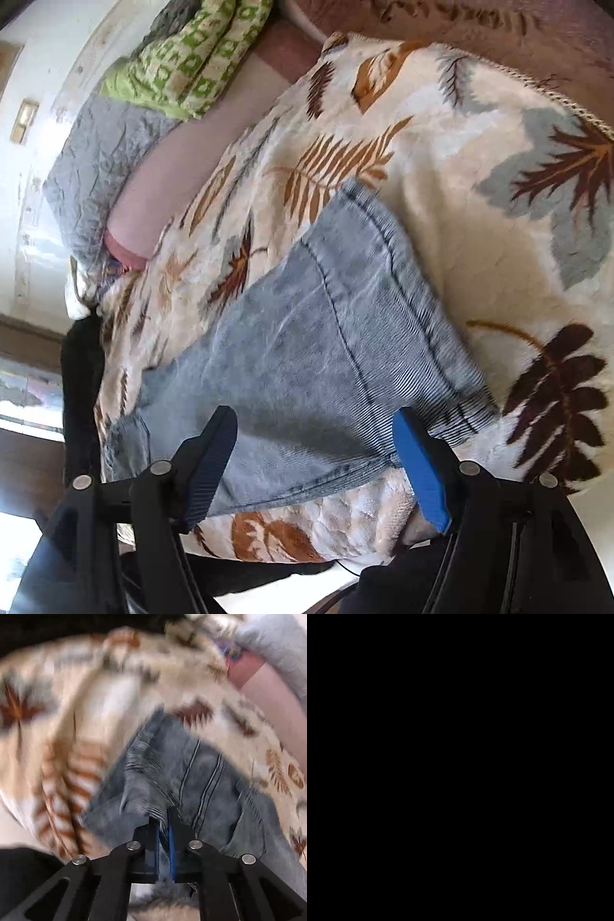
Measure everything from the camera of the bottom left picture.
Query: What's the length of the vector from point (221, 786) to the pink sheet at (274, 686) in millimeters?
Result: About 595 millimeters, straight-line.
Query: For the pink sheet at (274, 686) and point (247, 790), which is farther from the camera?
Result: The pink sheet at (274, 686) is farther.
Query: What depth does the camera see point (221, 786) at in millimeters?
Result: Around 208 millimeters.
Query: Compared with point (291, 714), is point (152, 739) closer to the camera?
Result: Yes
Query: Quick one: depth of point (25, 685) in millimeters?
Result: Approximately 169 millimeters.
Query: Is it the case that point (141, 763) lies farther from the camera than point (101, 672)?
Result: No
